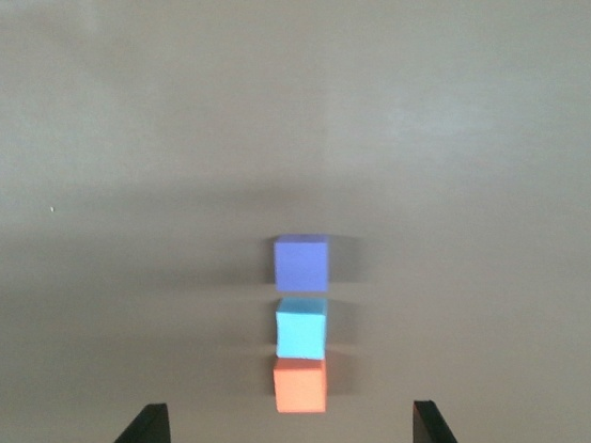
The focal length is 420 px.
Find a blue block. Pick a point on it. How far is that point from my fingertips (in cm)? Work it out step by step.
Where the fingertips would meet: at (291, 408), depth: about 16.4 cm
Blue block: at (300, 315), depth: about 50.5 cm
Forward = object depth - fingertip depth = 50.5 - 16.4 = 34.1 cm
Right of the fingertips: about -1.1 cm
Down from the fingertips: about 1.1 cm
Distance = sqrt(forward^2 + right^2 + down^2) = sqrt(34.1^2 + (-1.1)^2 + 1.1^2) = 34.1 cm
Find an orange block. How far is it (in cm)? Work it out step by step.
Position in the image: (300, 386)
Edge pixels: (300, 359), (300, 412)
Size in pixels = 412 - 359 = 53 px
Real size: about 6.9 cm
Distance = focal length * real size / size in pixels = 420 * 6.9 / 53 = 54.7 cm
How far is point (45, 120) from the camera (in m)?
0.517
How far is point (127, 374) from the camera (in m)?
0.603
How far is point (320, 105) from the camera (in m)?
0.494
